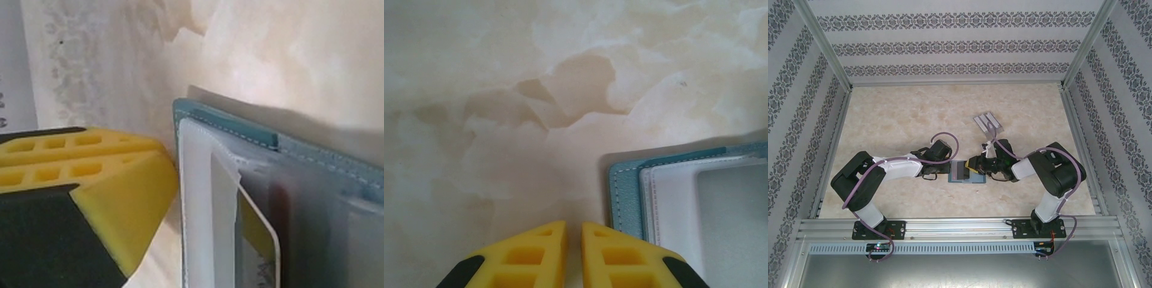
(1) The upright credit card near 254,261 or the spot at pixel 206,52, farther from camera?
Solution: The spot at pixel 206,52
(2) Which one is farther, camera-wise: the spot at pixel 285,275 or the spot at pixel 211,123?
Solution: The spot at pixel 211,123
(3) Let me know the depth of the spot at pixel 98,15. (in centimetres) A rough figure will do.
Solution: 26 centimeters
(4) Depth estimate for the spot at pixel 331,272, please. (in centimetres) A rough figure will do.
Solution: 9 centimeters
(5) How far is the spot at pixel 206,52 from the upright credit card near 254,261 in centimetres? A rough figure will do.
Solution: 6 centimeters
